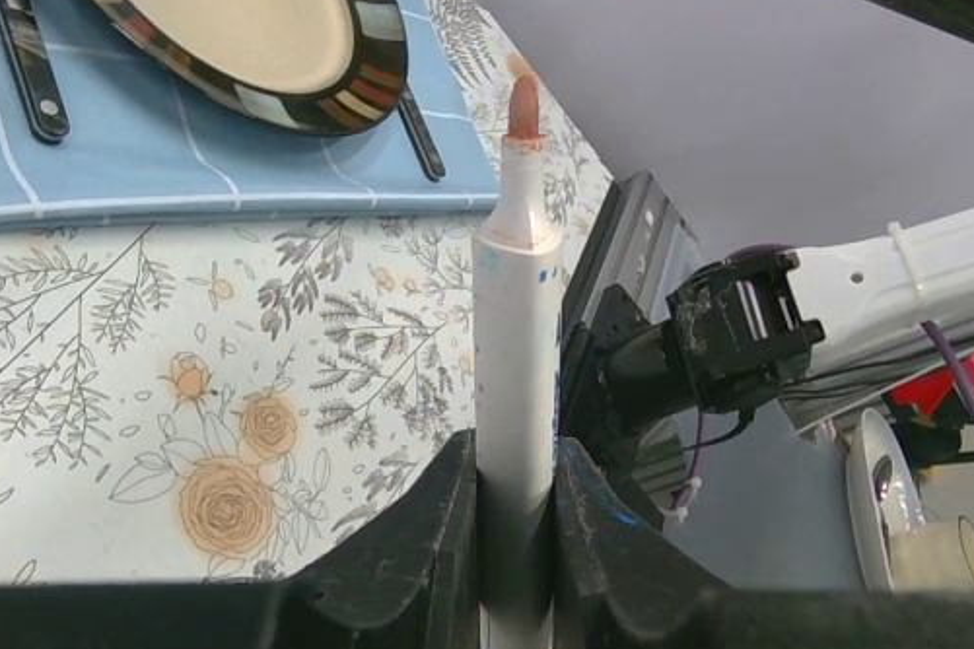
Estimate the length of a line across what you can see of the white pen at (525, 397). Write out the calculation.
Actual size: about 1.2 cm
Opposite edges: (475, 397), (555, 397)
Apparent size = 555 - 475 = 80 px
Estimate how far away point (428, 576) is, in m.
0.08
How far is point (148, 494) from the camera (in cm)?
27.9
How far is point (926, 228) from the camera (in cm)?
43.6
